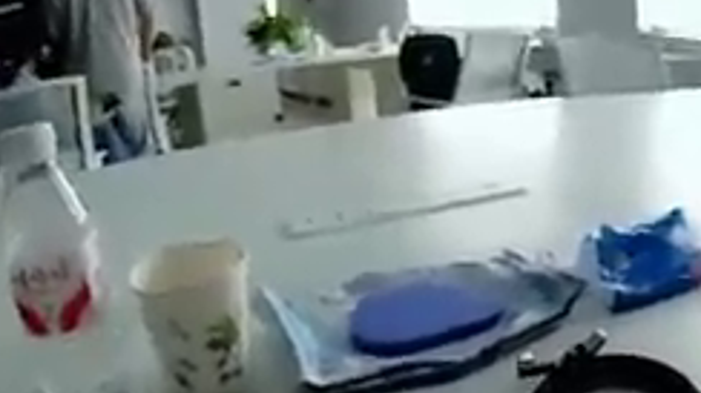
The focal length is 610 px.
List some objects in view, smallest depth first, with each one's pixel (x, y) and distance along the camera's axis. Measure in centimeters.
1. blue oval object: [397, 319]; 40.5 cm
2. white ruler: [303, 228]; 63.0 cm
3. black office chair: [429, 64]; 250.2 cm
4. green potted plant: [268, 32]; 359.7 cm

